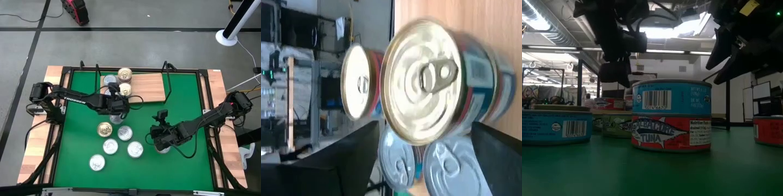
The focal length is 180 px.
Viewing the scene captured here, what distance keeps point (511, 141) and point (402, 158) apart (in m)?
0.168

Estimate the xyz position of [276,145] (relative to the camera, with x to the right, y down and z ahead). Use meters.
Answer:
(-1.651, 0.694, 2.749)

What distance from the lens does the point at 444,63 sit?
0.099 meters

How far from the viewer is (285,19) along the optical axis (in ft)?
9.107

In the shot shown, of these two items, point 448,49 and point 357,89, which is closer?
point 448,49

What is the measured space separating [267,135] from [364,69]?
307.6cm

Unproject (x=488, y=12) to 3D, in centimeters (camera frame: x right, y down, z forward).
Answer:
(9.1, -8.1, 16.0)

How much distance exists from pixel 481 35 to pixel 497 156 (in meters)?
0.133

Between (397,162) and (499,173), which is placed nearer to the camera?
(499,173)

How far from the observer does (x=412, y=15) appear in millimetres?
255

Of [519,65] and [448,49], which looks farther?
[519,65]

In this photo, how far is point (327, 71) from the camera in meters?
2.795

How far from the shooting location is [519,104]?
0.450 ft

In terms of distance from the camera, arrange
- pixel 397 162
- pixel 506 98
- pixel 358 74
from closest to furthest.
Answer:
pixel 506 98, pixel 358 74, pixel 397 162

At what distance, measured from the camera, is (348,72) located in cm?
22.6

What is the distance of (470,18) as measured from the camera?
0.176 m

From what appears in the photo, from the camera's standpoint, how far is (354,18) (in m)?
3.095

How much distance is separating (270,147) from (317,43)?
171.0 cm

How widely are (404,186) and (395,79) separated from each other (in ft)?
0.474

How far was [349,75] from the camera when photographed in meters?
0.224

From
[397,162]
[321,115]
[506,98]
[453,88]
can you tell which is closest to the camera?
[453,88]

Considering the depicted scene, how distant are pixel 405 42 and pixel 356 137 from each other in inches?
3.08

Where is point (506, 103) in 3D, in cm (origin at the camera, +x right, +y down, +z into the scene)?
(9.3, 0.5, 13.5)
